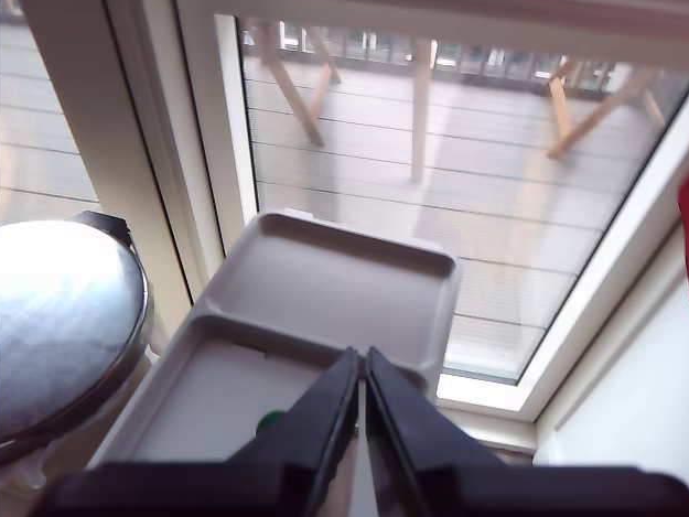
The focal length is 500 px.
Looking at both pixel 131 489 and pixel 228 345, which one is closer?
pixel 131 489

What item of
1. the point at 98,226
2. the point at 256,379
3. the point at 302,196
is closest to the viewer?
the point at 256,379

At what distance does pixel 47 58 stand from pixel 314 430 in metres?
0.669

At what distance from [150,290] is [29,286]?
0.123 m

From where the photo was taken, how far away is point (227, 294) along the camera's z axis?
0.535 metres

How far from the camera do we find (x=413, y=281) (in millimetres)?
554

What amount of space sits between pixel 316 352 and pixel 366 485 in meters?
0.130

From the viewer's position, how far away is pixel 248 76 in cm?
69.0

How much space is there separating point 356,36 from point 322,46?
0.047 meters

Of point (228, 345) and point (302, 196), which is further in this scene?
point (302, 196)

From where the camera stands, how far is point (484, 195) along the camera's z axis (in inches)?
30.86

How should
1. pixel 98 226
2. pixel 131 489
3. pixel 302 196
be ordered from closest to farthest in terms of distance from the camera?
pixel 131 489, pixel 98 226, pixel 302 196

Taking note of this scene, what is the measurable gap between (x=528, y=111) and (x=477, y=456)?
66.7cm

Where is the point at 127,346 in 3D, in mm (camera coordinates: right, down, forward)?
(-216, 88, 506)

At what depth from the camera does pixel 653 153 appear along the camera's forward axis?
26.83 inches

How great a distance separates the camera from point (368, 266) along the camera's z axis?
1.868ft

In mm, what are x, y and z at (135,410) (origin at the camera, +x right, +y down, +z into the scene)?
(-175, 127, 424)

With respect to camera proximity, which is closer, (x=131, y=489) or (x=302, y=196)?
(x=131, y=489)

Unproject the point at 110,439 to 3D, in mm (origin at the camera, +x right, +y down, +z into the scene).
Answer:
(-183, 142, 400)

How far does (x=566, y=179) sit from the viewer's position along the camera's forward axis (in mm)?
739

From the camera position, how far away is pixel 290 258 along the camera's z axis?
576 mm

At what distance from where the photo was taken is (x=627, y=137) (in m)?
0.670

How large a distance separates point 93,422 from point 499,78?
60.2cm
